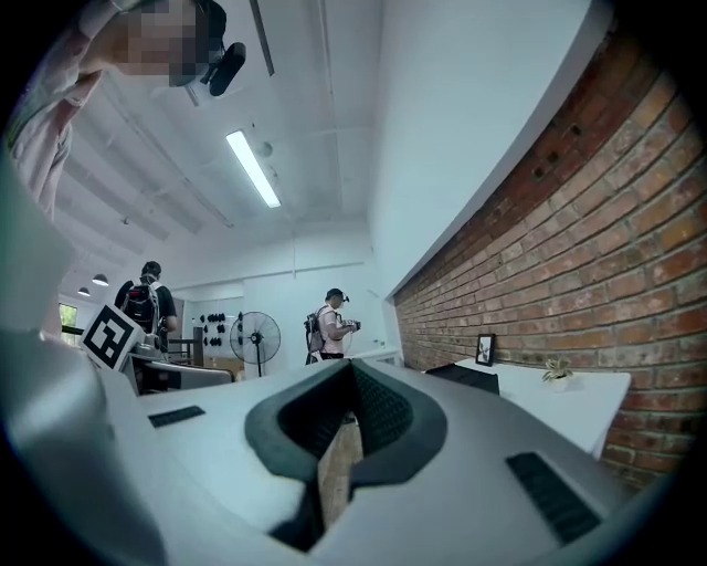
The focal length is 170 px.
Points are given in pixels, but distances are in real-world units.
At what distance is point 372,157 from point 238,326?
3190 millimetres

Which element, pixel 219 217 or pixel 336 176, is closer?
pixel 336 176

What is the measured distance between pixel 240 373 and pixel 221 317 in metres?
1.182

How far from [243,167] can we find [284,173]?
2.211 feet

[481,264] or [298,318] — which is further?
[298,318]

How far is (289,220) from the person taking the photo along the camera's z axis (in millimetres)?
3131

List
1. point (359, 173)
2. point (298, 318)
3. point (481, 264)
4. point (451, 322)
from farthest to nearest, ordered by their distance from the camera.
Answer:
1. point (298, 318)
2. point (359, 173)
3. point (451, 322)
4. point (481, 264)

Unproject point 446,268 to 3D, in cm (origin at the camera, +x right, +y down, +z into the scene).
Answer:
(59.9, -7.7, 100.4)

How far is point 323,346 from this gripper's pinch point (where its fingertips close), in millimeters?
1871

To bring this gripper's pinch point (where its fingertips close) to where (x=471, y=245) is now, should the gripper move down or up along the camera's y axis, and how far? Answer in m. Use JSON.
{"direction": "up", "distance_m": 0.227}

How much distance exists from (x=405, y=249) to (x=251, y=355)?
2.607 m

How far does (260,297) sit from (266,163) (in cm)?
216.2

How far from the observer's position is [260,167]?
1599 mm

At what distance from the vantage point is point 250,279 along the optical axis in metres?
2.818

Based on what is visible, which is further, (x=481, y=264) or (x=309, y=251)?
(x=309, y=251)

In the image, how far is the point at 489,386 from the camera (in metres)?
0.333

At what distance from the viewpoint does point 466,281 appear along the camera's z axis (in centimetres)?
82.0

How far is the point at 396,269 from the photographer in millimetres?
1707

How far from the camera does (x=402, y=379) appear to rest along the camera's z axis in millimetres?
78

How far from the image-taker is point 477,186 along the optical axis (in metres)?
0.473

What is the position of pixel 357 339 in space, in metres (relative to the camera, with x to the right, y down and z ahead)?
(0.041, 0.928, 2.492)

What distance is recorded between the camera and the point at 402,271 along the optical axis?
149.8 cm

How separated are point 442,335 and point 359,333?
1566 millimetres

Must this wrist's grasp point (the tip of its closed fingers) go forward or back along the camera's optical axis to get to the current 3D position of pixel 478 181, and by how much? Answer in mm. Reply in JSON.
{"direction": "forward", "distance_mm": 355}

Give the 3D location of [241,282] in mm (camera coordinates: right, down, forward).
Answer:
(-2254, 51, 2952)

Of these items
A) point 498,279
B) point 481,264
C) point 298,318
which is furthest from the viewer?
point 298,318

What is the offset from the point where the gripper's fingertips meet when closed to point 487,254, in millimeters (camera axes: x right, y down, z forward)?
(613, -167, 533)
